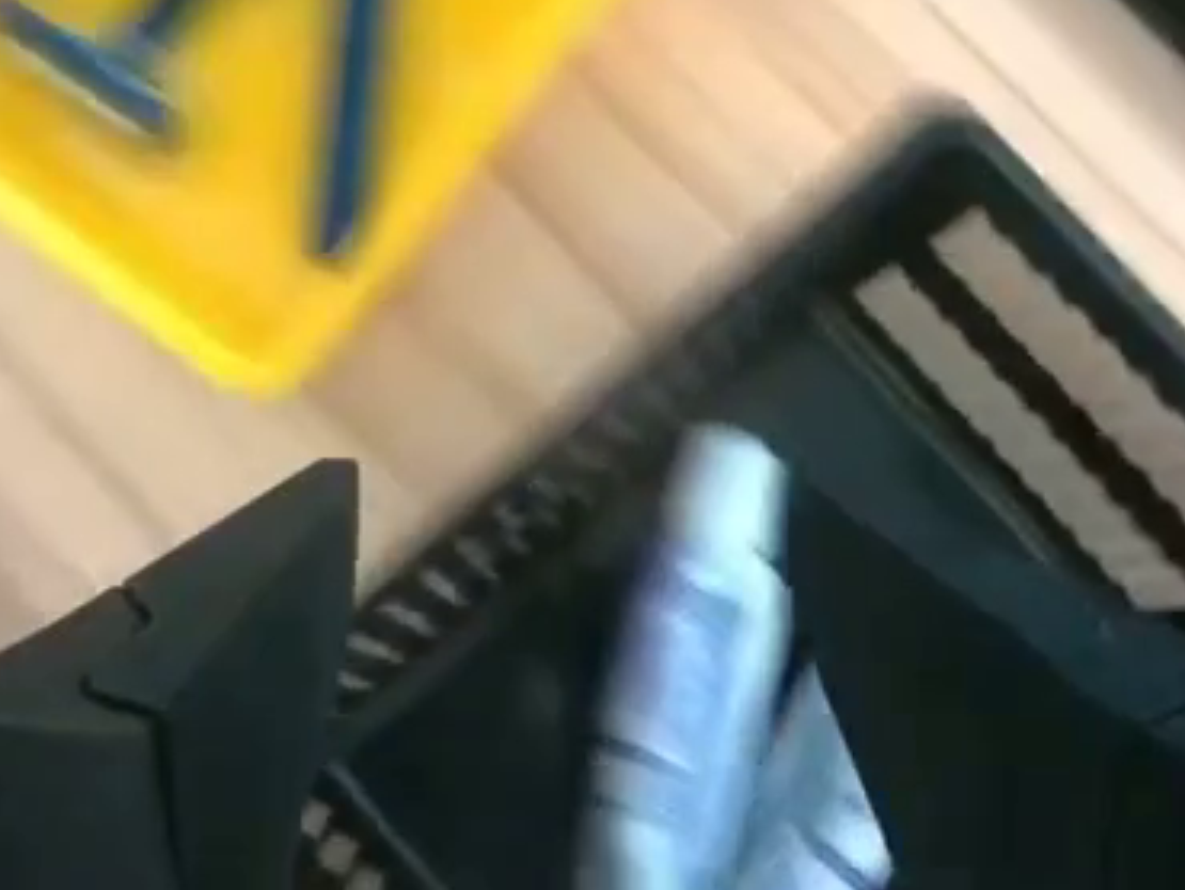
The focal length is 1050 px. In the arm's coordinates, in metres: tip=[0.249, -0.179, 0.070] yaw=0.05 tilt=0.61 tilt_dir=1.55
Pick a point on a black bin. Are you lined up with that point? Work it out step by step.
Black bin: at (1084, 382)
Spot straight below the gripper: (548, 529)
Gap right in the picture ≈ 0.084 m
Gap up in the picture ≈ 0.022 m
Picture right, in the arm's axes = (cos(yaw), sin(yaw)) = (cos(0.05), sin(0.05)) = (0.999, 0.050)
Picture up, in the arm's axes = (-sin(yaw), cos(yaw)) = (-0.050, 0.999)
Move = gap right × picture right + gap up × picture up = 0.084 × (0.999, 0.050) + 0.022 × (-0.050, 0.999) = (0.083, 0.026) m
Goal = tip + move = (0.249, -0.179) + (0.083, 0.026) = (0.332, -0.153) m
Length of the move = √(0.083² + 0.026²) = 0.087 m
Lined up (within 0.02 m)? 0.087 ≥ 0.02, so no
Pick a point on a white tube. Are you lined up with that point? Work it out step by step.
White tube: at (699, 606)
Spot straight below the gripper: (548, 529)
Gap right in the picture ≈ 0.021 m
Gap up in the picture ≈ -0.012 m
Picture right, in the arm's axes = (cos(yaw), sin(yaw)) = (cos(0.05), sin(0.05)) = (0.999, 0.050)
Picture up, in the arm's axes = (-sin(yaw), cos(yaw)) = (-0.050, 0.999)
Move = gap right × picture right + gap up × picture up = 0.021 × (0.999, 0.050) + (-0.012) × (-0.050, 0.999) = (0.022, -0.011) m
Goal = tip + move = (0.249, -0.179) + (0.022, -0.011) = (0.271, -0.190) m
Length of the move = √(0.022² + (-0.011)²) = 0.025 m
Lined up (within 0.02 m)? 0.025 ≥ 0.02, so no
